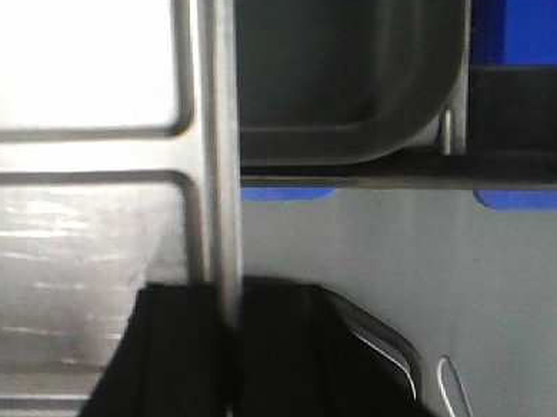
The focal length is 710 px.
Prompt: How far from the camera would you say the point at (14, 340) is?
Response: The point at (14, 340) sits about 5.3 in away.

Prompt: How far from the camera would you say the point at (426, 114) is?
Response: The point at (426, 114) sits about 9.2 in away.

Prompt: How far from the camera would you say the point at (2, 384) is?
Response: The point at (2, 384) sits about 5.4 in away.

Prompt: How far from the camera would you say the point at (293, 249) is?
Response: The point at (293, 249) sits about 40.6 in away.

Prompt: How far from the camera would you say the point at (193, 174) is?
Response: The point at (193, 174) sits about 4.8 in away.

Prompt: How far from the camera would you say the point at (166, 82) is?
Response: The point at (166, 82) sits about 4.7 in away.

